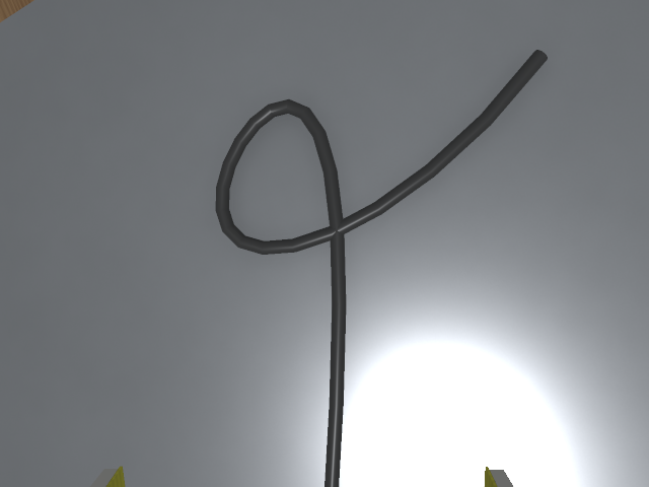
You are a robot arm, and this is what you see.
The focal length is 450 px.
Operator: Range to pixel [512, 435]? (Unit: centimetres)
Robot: 20.2 centimetres
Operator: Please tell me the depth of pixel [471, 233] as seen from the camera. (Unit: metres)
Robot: 0.205 metres
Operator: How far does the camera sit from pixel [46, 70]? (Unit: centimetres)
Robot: 24.1 centimetres
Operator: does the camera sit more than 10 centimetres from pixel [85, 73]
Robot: Yes
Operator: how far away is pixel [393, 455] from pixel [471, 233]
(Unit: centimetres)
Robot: 10.9 centimetres
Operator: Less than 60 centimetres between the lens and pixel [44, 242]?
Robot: Yes
